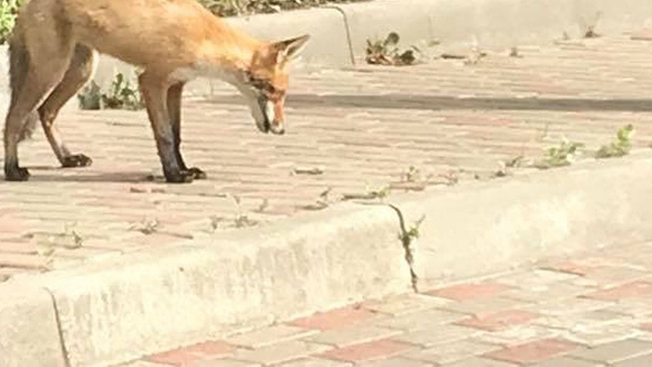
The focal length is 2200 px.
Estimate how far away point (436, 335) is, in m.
6.672
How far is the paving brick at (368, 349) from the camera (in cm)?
646.1
